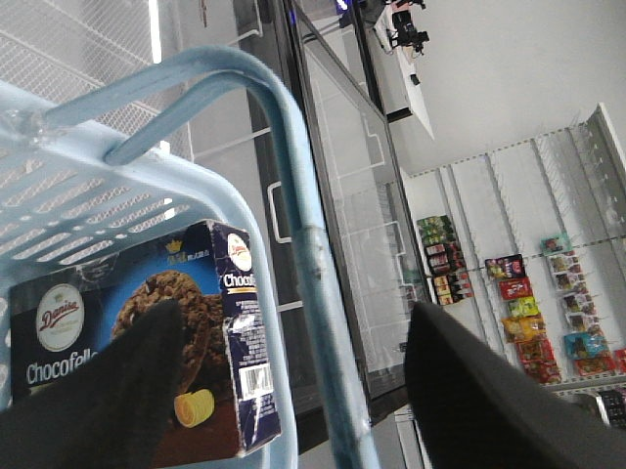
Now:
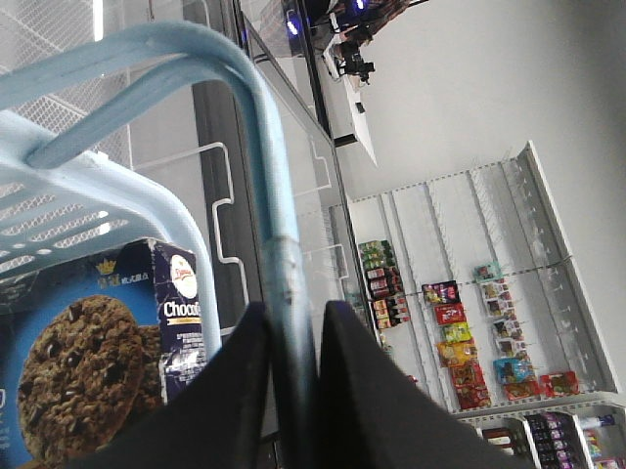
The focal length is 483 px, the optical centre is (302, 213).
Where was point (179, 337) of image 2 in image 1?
[238, 304]
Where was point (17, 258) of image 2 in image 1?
[99, 243]
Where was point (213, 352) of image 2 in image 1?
[270, 319]
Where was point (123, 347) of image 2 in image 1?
[192, 313]
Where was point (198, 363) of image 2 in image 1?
[255, 326]
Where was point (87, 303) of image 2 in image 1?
[160, 277]
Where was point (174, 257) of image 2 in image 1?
[230, 235]
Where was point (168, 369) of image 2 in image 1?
[230, 331]
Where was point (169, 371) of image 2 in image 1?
[231, 333]
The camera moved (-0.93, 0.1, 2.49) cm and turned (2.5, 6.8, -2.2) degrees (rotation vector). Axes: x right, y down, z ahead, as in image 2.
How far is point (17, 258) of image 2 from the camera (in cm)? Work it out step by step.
Same point in image 1: (99, 243)
Lens distortion: small
With the camera's turn undone = (99, 243) rotated by (-2.5, -6.8, 2.2) degrees = (25, 257)
Disparity in x = 25 - 17 = 8 px, too small to triangulate
Depth ≈ 26.6 cm
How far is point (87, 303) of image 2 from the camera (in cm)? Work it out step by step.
Same point in image 1: (160, 277)
Lens distortion: small
With the camera's turn undone = (160, 277) rotated by (-2.5, -6.8, 2.2) degrees = (91, 295)
Disparity in y = 295 - 303 = -8 px, too small to triangulate
Depth ≈ 22.6 cm
